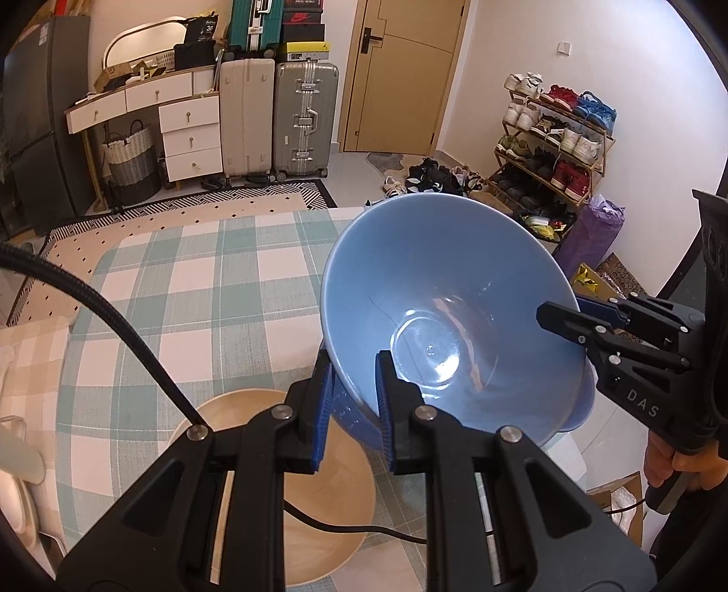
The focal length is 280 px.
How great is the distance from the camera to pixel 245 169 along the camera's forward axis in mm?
2134

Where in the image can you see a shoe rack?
(562, 152)

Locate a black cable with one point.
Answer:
(114, 328)

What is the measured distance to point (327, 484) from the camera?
1.034 ft

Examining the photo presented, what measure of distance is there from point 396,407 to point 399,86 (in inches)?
141.16

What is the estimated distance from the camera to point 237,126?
1820 millimetres

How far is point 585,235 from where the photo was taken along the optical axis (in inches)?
60.83

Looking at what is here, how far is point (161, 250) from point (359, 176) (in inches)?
87.28

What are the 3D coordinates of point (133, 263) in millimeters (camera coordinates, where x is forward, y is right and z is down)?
(564, -591, -71)

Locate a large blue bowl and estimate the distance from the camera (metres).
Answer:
(432,296), 0.228 metres

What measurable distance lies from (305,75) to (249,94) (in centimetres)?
45.9

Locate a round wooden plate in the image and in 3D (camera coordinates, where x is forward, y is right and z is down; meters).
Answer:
(334, 497), at (0.302, -0.030, 0.281)

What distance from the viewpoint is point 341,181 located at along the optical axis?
2381 mm

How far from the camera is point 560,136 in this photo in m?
1.567

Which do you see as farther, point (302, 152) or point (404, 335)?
point (302, 152)

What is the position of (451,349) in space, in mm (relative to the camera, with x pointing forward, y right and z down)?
(218, 79, 49)

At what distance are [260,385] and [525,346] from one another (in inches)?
15.51

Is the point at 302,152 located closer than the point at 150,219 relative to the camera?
No

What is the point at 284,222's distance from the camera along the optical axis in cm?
76.6

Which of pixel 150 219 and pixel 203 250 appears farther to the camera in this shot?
pixel 150 219

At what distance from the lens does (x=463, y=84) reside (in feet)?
8.703
